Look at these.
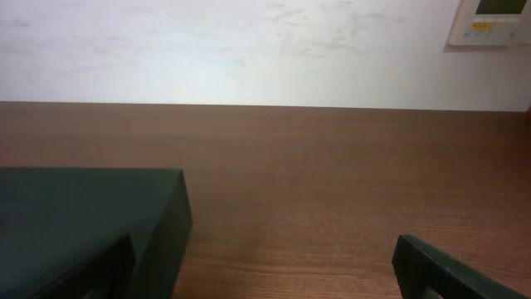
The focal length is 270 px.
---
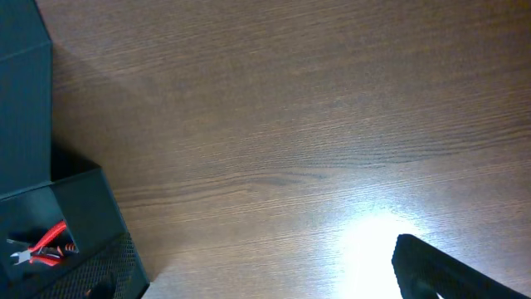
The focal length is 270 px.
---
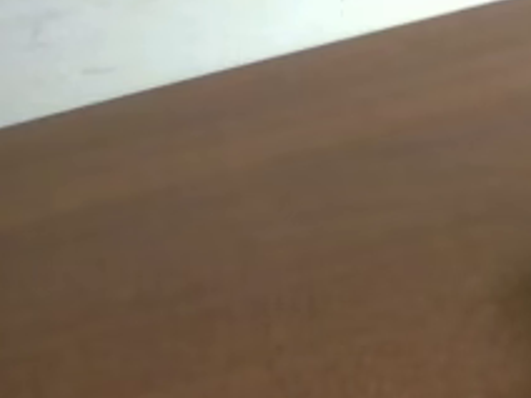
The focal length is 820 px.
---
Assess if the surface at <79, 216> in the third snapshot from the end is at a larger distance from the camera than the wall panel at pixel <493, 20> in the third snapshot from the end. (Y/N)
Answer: N.
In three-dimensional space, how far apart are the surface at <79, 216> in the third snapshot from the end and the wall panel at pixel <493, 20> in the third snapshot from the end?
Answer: 72 centimetres.
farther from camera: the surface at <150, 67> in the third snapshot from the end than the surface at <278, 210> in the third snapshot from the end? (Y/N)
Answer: Y.
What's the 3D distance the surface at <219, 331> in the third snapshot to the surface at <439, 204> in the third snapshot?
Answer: 14 centimetres.
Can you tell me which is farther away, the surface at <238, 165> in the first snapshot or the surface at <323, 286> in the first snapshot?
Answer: The surface at <238, 165> in the first snapshot.
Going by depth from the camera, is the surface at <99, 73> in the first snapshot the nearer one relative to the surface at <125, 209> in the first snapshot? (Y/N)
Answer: N.
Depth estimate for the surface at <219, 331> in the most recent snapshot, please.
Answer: 38 centimetres.
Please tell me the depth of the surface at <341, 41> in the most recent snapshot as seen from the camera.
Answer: 64 centimetres.
